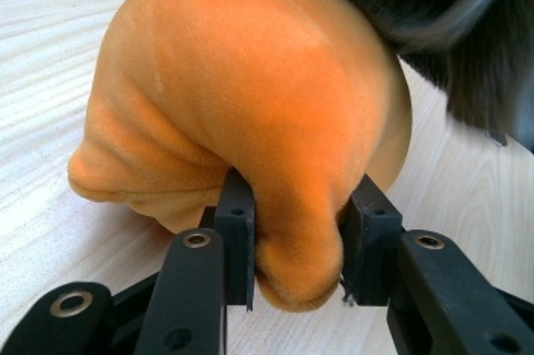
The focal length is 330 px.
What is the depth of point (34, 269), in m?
0.13
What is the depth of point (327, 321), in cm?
16.3
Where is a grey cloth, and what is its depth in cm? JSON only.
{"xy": [492, 44], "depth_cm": 9.6}
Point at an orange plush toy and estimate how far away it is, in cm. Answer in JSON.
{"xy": [250, 80], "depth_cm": 7.1}
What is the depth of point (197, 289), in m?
0.06
